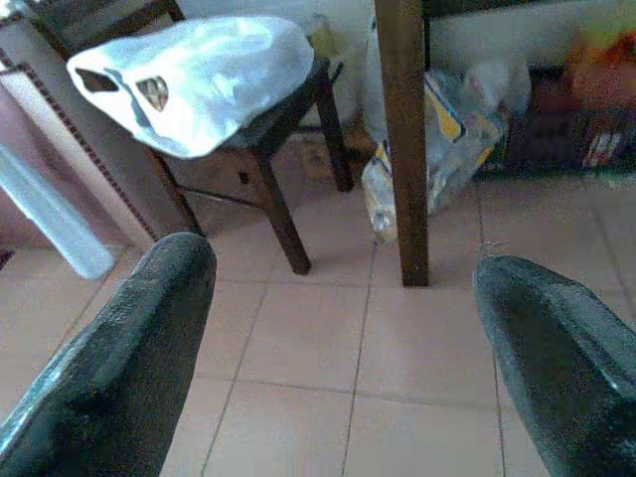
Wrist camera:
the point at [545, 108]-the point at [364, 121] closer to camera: the point at [545, 108]
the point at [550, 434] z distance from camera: 73 millimetres
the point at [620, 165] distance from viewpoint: 1061 millimetres
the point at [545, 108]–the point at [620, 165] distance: 273 millimetres
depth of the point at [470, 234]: 1019 millimetres
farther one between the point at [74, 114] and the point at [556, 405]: the point at [74, 114]
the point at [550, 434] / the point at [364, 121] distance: 1192 millimetres
